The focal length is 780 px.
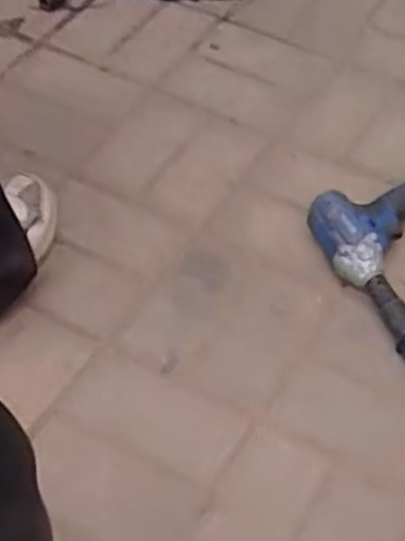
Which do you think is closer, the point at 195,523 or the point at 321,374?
the point at 195,523

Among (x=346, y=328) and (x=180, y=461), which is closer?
(x=180, y=461)

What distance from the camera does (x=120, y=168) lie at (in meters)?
1.096

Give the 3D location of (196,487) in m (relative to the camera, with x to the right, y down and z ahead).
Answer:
(-0.006, 0.222, 0.780)

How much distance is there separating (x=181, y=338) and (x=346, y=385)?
19.4 cm

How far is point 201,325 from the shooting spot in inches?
35.51

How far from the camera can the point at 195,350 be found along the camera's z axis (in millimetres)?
881

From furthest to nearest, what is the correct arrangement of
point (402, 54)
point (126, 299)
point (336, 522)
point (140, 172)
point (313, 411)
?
point (402, 54), point (140, 172), point (126, 299), point (313, 411), point (336, 522)

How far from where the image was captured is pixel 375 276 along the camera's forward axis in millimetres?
882

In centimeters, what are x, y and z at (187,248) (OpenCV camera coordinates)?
(-1.7, -2.5, 98.2)

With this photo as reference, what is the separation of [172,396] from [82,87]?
54.0 centimetres

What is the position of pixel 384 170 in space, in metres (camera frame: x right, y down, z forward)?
(0.243, -0.131, 1.042)

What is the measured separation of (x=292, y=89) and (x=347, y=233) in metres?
0.342

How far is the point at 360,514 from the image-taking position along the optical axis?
2.434 feet

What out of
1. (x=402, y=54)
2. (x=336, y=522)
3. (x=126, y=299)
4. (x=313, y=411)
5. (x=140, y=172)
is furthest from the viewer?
(x=402, y=54)

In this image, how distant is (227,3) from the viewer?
1.286 metres

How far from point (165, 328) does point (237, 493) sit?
220 mm

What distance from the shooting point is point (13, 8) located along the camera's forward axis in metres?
1.310

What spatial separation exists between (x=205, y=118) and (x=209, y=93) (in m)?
0.047

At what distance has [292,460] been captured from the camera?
2.589ft

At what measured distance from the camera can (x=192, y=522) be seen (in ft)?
2.475

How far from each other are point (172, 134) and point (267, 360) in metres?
0.397
